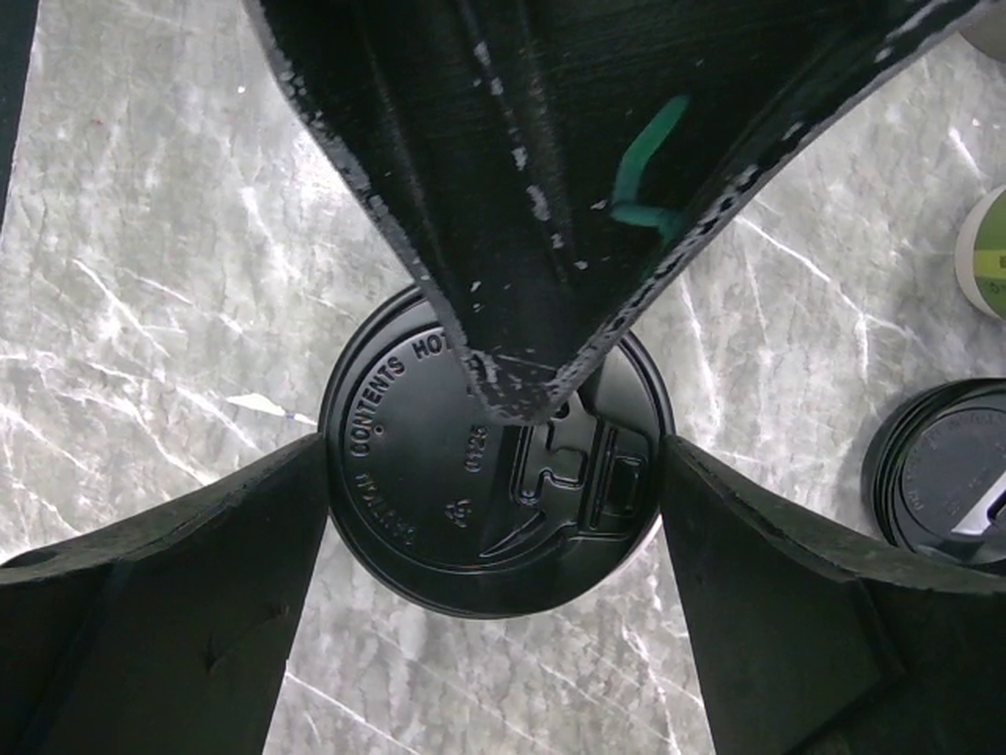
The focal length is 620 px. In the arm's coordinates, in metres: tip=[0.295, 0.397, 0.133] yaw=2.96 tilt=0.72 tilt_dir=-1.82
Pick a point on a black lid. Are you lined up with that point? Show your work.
Black lid: at (480, 518)
Going straight down, the gripper lands at: (493, 450)
Gap right in the picture ≈ -0.003 m
Gap up in the picture ≈ -0.015 m
Picture right, in the arm's axes = (cos(yaw), sin(yaw)) = (cos(2.96), sin(2.96)) = (-0.984, 0.181)
Picture up, in the arm's axes = (-sin(yaw), cos(yaw)) = (-0.181, -0.984)
Move = gap right × picture right + gap up × picture up = -0.003 × (-0.984, 0.181) + (-0.015) × (-0.181, -0.984) = (0.006, 0.014) m
Goal = tip + move = (0.295, 0.397) + (0.006, 0.014) = (0.301, 0.411) m
Length of the move = √(0.006² + 0.014²) = 0.015 m
Lined up (within 0.02 m)? 0.015 < 0.02, so yes
